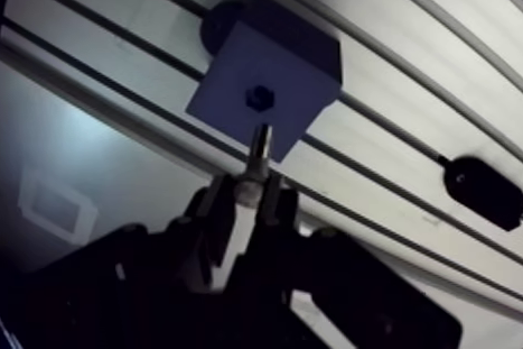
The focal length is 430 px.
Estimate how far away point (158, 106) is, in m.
0.350
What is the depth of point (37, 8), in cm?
29.2
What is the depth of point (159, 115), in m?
0.357
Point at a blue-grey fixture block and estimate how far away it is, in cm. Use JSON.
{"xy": [271, 83], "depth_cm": 26.0}
